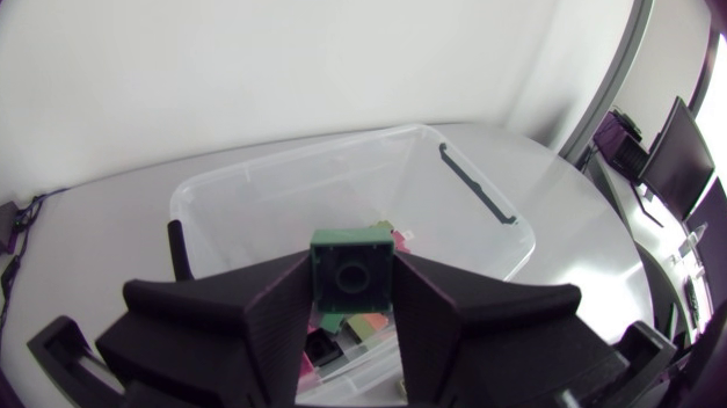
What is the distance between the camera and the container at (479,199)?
Its depth is about 26.5 centimeters.
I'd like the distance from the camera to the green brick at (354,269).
Around 9.7 centimeters.
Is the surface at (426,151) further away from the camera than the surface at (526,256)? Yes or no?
Yes
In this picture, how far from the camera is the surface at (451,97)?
Looks like 61.9 centimeters.
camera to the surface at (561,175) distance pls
About 64.7 centimeters.
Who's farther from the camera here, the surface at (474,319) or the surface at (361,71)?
I think the surface at (361,71).
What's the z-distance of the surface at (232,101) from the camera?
That's 39.5 centimeters.
